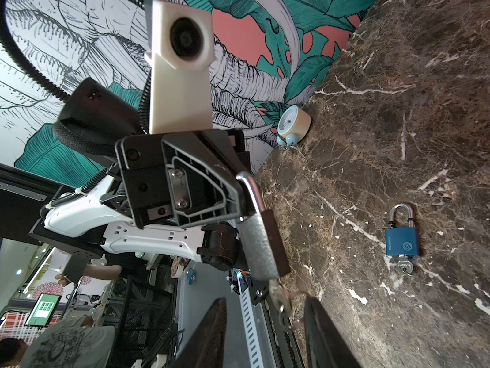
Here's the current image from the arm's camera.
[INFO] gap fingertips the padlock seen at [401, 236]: 26.1 centimeters
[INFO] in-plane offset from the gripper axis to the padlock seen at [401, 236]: right 18.8 centimeters and down 8.9 centimeters
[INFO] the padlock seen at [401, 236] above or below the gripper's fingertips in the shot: above
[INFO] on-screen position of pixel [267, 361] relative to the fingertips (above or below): below
